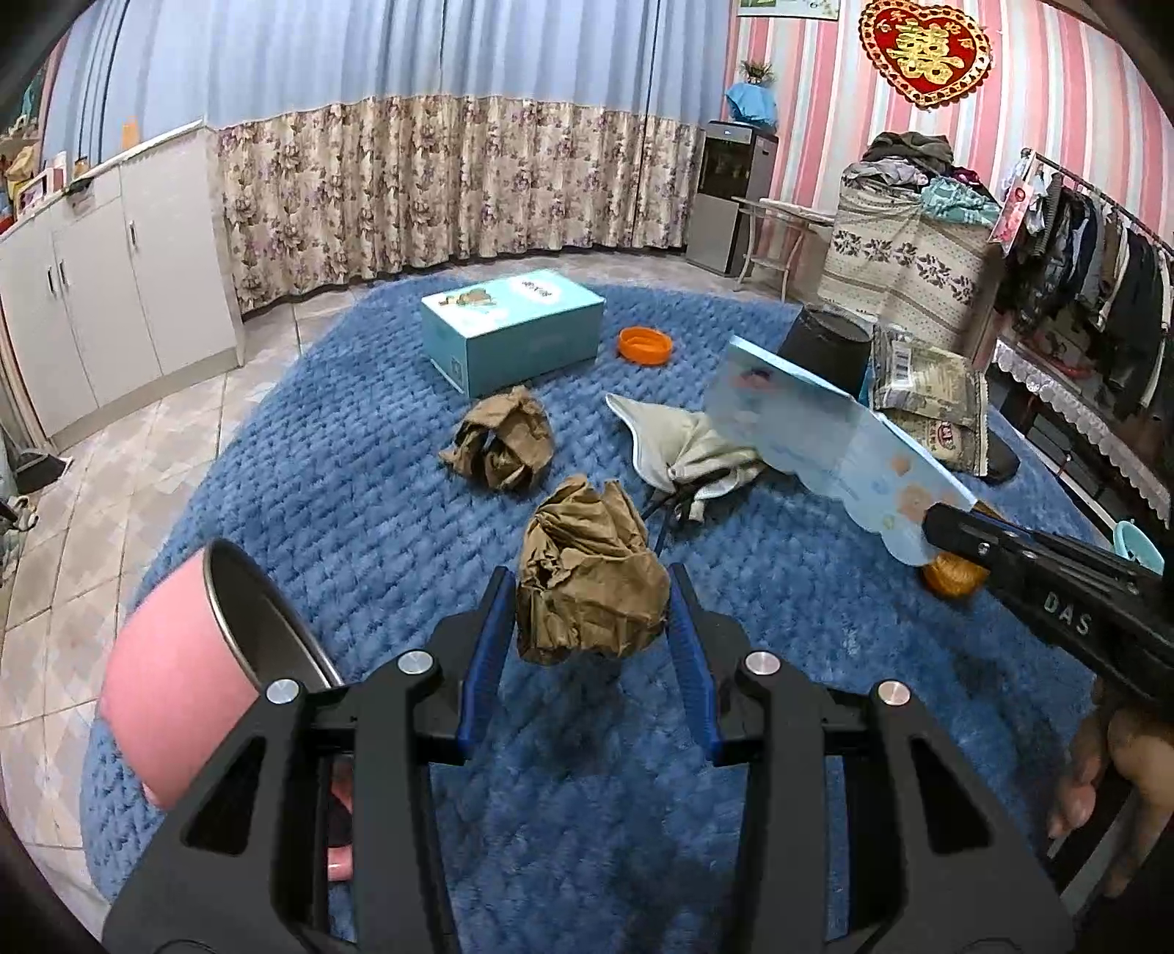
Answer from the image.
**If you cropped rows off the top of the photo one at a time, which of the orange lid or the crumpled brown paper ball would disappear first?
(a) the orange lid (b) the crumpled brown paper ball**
a

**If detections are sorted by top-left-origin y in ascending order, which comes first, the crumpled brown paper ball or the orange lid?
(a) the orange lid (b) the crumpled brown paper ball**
a

